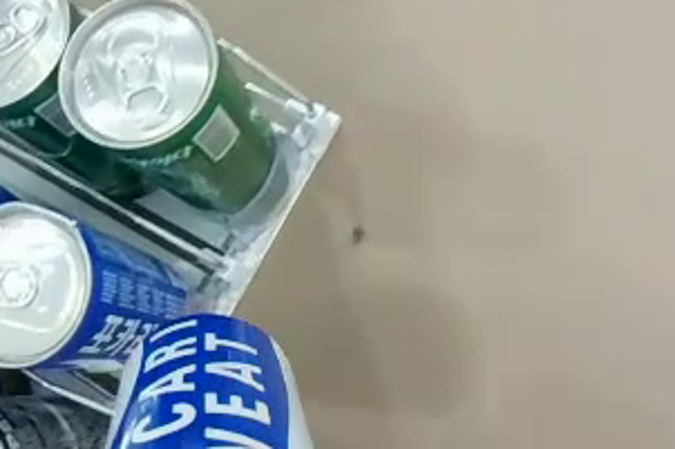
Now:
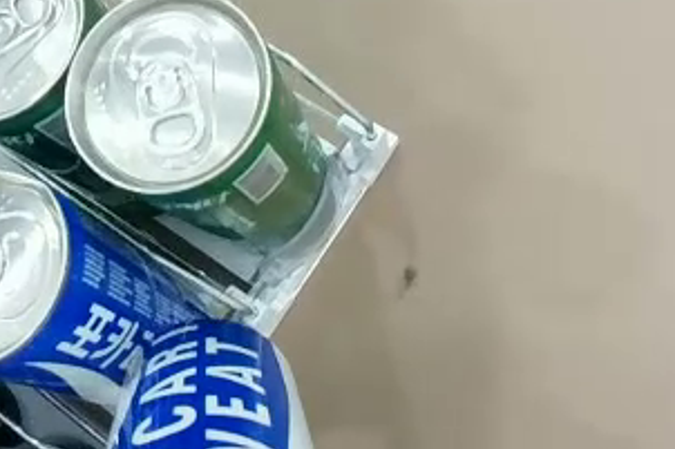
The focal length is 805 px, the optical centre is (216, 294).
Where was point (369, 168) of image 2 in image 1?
[316, 145]
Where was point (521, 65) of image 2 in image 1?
[442, 48]
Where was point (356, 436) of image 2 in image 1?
[322, 375]
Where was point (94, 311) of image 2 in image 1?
moved
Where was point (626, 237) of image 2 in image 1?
[544, 185]
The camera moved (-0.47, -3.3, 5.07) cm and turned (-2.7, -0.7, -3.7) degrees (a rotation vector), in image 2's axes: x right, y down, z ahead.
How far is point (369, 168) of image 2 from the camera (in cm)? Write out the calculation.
In image 1: (316, 145)
Lens distortion: small
With the camera's turn undone = (316, 145) rotated by (2.7, 0.7, 3.7) degrees = (338, 112)
Disparity in y = 112 - 168 = -56 px
Pixels from centre = 112 - 294 = -182 px
Depth = (focal length * move down - pixels from centre * move ahead) / disparity = (805 * (-3.3) - (-182) * 5.07) / (-56) = (-2656.5 - (-922.74)) / (-56) = -1733.76 / (-56) = 31.0 cm
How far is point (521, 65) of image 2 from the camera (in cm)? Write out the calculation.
In image 1: (442, 48)
Lens distortion: too large to triangulate
Estimated depth: about 30.4 cm
